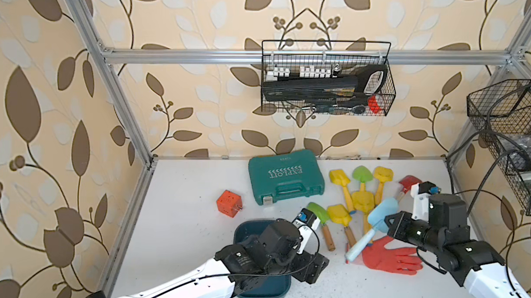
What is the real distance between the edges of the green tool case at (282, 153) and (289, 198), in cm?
16.8
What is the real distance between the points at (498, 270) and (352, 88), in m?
0.533
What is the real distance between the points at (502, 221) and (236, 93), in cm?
93.3
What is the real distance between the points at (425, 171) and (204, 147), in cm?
83.5
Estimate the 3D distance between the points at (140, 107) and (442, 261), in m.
1.015
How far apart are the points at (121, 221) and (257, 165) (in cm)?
51.1
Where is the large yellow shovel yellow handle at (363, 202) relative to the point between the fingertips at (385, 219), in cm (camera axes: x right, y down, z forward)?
0.4, -3.6, 23.4
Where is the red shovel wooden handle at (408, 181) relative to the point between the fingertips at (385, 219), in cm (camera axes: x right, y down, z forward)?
18.7, -10.8, 32.2
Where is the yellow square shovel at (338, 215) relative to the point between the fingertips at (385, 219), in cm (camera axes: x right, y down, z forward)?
-8.2, 0.5, 20.7
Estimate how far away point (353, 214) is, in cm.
106.2
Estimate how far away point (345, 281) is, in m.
0.924
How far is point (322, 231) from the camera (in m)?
1.014
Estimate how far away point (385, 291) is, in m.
0.907
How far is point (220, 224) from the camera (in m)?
1.037
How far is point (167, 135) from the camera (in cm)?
118.6
